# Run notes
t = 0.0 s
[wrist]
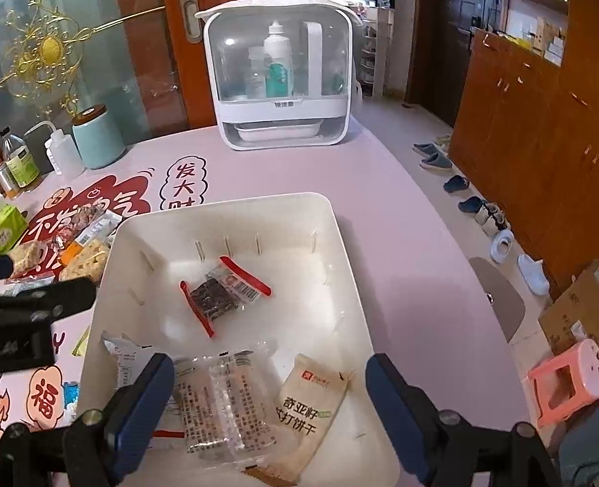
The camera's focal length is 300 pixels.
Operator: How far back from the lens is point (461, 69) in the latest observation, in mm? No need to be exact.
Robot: Measured from the camera, point (461, 69) in the latest observation is 2037 mm away.
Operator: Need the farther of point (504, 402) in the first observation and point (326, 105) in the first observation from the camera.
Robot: From the camera's viewpoint, the farther of point (504, 402) in the first observation and point (326, 105) in the first observation is point (326, 105) in the first observation.
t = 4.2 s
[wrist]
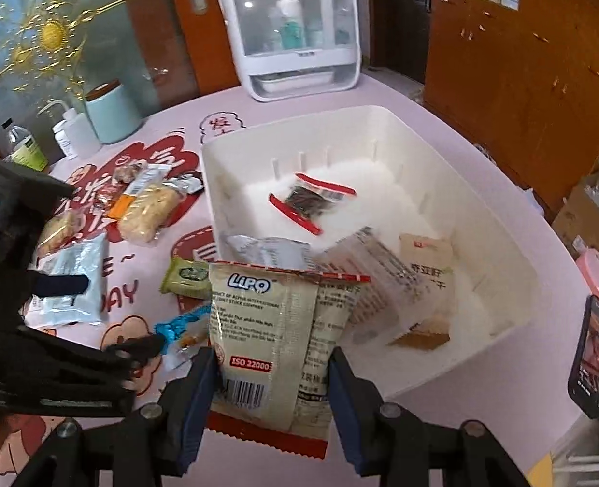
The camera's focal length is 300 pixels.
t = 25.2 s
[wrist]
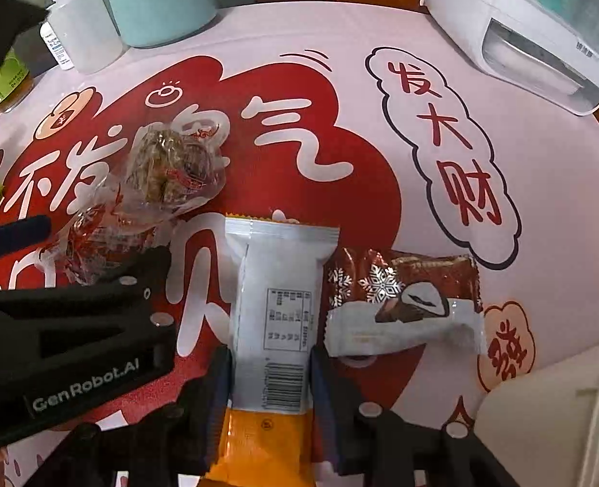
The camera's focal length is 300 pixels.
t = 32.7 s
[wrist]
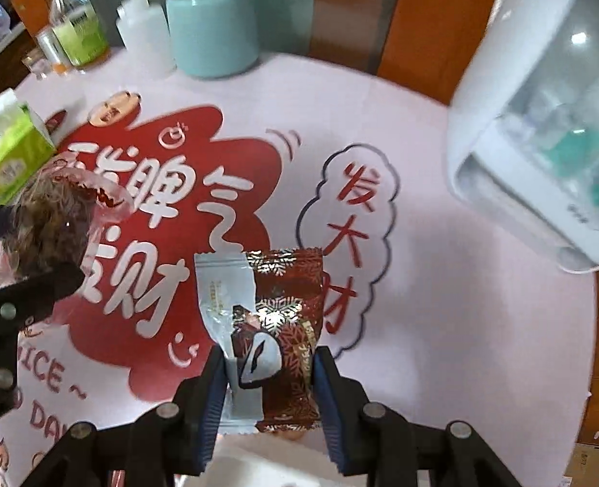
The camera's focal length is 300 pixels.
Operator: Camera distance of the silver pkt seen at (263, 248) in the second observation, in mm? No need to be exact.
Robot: Seen from the camera, the silver pkt seen at (263, 248) in the second observation lies at a depth of 230 mm.
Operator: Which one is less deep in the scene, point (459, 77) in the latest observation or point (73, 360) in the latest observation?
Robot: Between point (73, 360) in the latest observation and point (459, 77) in the latest observation, the nearer to the camera turns out to be point (73, 360) in the latest observation.
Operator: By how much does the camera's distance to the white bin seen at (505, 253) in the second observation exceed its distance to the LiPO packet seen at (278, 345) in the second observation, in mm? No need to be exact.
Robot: Along the optical axis, the white bin seen at (505, 253) in the second observation lies beyond the LiPO packet seen at (278, 345) in the second observation by 112 mm.
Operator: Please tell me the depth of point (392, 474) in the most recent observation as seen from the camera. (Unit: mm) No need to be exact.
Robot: Relative to the camera, point (392, 474) in the most recent observation sits at a depth of 48 mm.
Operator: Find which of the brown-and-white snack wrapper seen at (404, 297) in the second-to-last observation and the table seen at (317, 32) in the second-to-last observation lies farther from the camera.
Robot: In terms of distance to the camera, between the brown-and-white snack wrapper seen at (404, 297) in the second-to-last observation and the table seen at (317, 32) in the second-to-last observation the larger belongs to the table.
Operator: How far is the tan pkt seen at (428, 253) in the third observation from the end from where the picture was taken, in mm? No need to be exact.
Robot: The depth at the tan pkt seen at (428, 253) in the third observation from the end is 292 mm.
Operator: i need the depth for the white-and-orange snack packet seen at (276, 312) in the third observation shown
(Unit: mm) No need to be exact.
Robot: Along the camera's viewing axis, the white-and-orange snack packet seen at (276, 312) in the third observation shown is 114 mm out.
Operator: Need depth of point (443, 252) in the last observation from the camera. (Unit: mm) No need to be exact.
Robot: Point (443, 252) in the last observation sits 270 mm from the camera.
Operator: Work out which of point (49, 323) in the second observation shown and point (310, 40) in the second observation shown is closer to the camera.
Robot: Between point (49, 323) in the second observation shown and point (310, 40) in the second observation shown, the one more in the foreground is point (49, 323) in the second observation shown.
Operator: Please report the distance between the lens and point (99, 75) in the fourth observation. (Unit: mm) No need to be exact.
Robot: The estimated depth of point (99, 75) in the fourth observation from the camera is 351 mm.
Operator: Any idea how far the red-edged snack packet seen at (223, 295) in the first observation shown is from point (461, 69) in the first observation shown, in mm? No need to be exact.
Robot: The real-world distance between the red-edged snack packet seen at (223, 295) in the first observation shown and point (461, 69) in the first observation shown is approximately 2862 mm.
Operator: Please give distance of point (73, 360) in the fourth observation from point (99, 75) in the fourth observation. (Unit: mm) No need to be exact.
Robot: Measured point to point, point (73, 360) in the fourth observation and point (99, 75) in the fourth observation are 442 mm apart.
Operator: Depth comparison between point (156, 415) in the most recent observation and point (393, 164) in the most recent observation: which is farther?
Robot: Between point (156, 415) in the most recent observation and point (393, 164) in the most recent observation, the more distant from the lens is point (393, 164) in the most recent observation.
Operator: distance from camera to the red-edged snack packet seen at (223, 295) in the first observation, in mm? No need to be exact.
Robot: The image puts the red-edged snack packet seen at (223, 295) in the first observation at a depth of 320 mm.
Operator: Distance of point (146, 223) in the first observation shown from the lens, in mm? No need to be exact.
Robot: Point (146, 223) in the first observation shown is at a depth of 315 mm.
